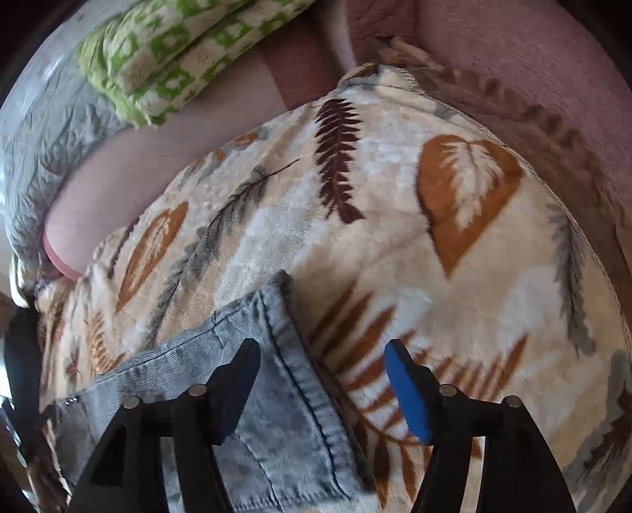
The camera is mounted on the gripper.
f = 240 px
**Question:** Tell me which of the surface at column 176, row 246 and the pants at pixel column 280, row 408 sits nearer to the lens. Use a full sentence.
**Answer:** Of the pants at pixel column 280, row 408 and the surface at column 176, row 246, the one nearer the lens is the pants at pixel column 280, row 408.

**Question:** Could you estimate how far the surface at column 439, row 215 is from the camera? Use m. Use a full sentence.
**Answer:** From the lens, the surface at column 439, row 215 is about 0.162m away.

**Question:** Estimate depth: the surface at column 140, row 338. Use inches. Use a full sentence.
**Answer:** Measured from the camera, the surface at column 140, row 338 is 8.1in away.

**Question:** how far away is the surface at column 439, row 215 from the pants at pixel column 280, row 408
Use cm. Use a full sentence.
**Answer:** The distance of the pants at pixel column 280, row 408 from the surface at column 439, row 215 is about 17.3cm.

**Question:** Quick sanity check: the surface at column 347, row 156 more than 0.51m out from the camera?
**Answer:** no

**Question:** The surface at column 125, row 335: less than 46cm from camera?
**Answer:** yes

